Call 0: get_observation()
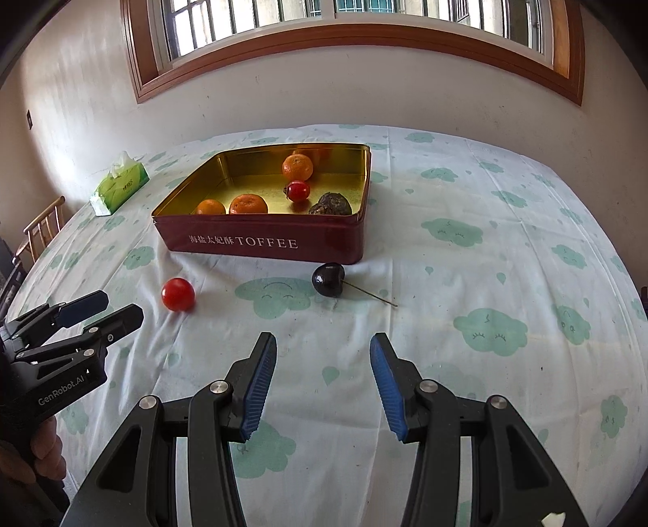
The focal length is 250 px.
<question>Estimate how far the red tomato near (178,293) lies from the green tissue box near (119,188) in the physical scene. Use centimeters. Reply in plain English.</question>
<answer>A string stretched from the green tissue box near (119,188) to the red tomato near (178,293) would measure 41.1 centimeters.</answer>
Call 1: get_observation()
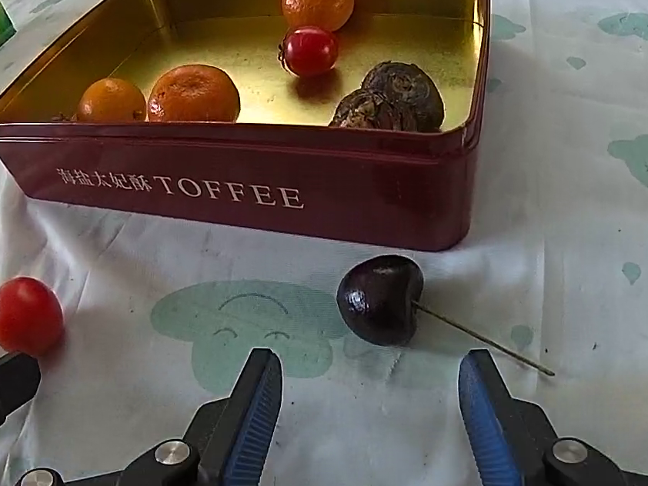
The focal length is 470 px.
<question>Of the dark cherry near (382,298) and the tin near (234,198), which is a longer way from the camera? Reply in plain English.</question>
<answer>Between the tin near (234,198) and the dark cherry near (382,298), the one that lies farther from the camera is the tin.</answer>
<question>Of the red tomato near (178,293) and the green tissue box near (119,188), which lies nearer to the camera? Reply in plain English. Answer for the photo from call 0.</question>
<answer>Comparing the red tomato near (178,293) with the green tissue box near (119,188), the nearer to the camera is the red tomato.</answer>
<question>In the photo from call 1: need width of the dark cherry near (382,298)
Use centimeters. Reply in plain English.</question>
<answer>The real width of the dark cherry near (382,298) is roughly 2.4 centimeters.</answer>
